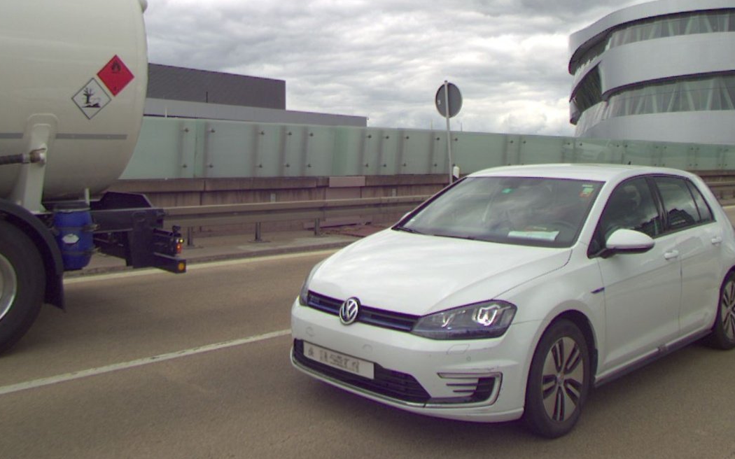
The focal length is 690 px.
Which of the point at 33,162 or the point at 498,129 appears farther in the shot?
the point at 498,129

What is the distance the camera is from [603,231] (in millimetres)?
4430

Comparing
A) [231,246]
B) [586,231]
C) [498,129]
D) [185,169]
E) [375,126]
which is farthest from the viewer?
[498,129]

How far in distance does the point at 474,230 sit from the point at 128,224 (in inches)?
125

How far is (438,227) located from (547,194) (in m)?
1.48

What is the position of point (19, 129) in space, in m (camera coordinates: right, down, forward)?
(-2.75, -0.74, 5.24)

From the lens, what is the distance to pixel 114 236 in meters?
6.34

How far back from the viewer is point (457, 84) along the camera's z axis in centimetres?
1515

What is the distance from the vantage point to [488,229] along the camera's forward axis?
4668 millimetres

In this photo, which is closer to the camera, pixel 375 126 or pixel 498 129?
pixel 375 126

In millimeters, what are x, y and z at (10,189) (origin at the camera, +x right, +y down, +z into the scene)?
(-3055, -315, 5717)

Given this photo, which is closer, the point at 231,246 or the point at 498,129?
the point at 231,246

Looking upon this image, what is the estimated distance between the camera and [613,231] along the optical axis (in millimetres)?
4494

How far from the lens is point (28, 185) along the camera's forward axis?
5.79m

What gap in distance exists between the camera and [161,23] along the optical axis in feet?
19.6

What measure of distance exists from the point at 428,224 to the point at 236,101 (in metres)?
75.0

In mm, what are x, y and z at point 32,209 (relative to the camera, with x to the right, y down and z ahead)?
(-2814, -155, 5657)

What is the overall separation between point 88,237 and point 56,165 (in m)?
0.68

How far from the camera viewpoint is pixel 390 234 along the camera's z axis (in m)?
5.01

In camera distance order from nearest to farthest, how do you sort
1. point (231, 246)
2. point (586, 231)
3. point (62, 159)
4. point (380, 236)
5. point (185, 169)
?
1. point (586, 231)
2. point (380, 236)
3. point (62, 159)
4. point (231, 246)
5. point (185, 169)

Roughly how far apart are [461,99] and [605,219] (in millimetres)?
10942

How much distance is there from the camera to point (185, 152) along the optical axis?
1172 cm

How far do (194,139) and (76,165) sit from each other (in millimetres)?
5970
